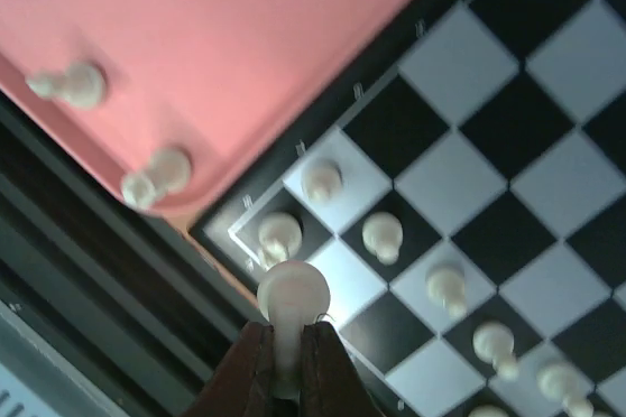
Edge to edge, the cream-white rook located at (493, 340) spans 1.4 cm.
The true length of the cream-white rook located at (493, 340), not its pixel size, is 2.3 cm.
